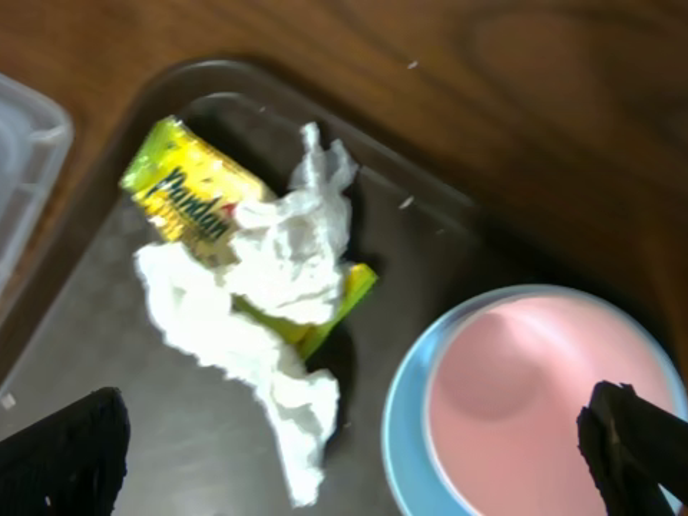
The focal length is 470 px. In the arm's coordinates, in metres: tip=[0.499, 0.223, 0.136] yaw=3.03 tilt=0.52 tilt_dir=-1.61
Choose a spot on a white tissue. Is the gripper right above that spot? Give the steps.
White tissue: at (231, 344)
Going straight down, the gripper lands at: (359, 349)
Gap right in the picture ≈ -0.058 m
Gap up in the picture ≈ 0.005 m
Picture right, in the arm's axes = (cos(yaw), sin(yaw)) = (cos(3.03), sin(3.03)) = (-0.994, 0.111)
Picture up, in the arm's axes = (-sin(yaw), cos(yaw)) = (-0.111, -0.994)
Move = gap right · picture right + gap up · picture up = -0.058 · (-0.994, 0.111) + 0.005 · (-0.111, -0.994) = (0.057, -0.011) m
Goal = tip + move = (0.499, 0.223) + (0.057, -0.011) = (0.556, 0.212) m
Length of the move = √(0.057² + (-0.011)²) = 0.058 m
Lined up (within 0.02 m)? 0.058 ≥ 0.02, so no
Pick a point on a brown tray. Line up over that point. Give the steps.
Brown tray: at (75, 343)
Going straight down, the gripper lands at: (359, 349)
Gap right in the picture ≈ -0.149 m
Gap up in the picture ≈ 0.001 m
Picture right, in the arm's axes = (cos(yaw), sin(yaw)) = (cos(3.03), sin(3.03)) = (-0.994, 0.111)
Picture up, in the arm's axes = (-sin(yaw), cos(yaw)) = (-0.111, -0.994)
Move = gap right · picture right + gap up · picture up = -0.149 · (-0.994, 0.111) + 0.001 · (-0.111, -0.994) = (0.148, -0.018) m
Goal = tip + move = (0.499, 0.223) + (0.148, -0.018) = (0.647, 0.205) m
Length of the move = √(0.148² + (-0.018)²) = 0.149 m
Lined up already (within 0.02 m)? 0.149 ≥ 0.02, so no
